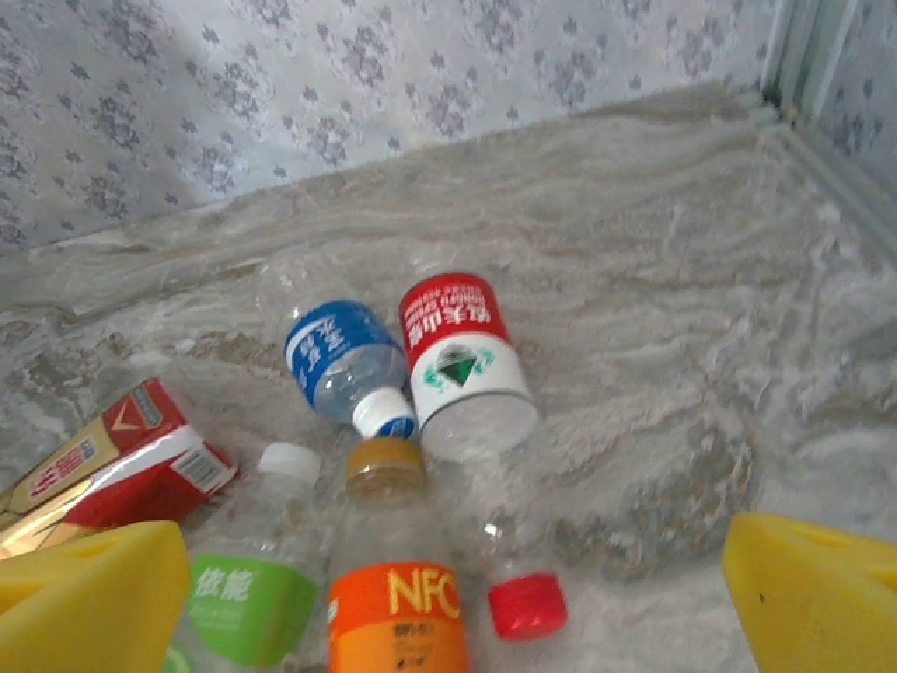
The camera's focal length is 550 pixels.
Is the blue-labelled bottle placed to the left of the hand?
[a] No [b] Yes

[b]

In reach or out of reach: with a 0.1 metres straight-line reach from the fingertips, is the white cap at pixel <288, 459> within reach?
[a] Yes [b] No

[b]

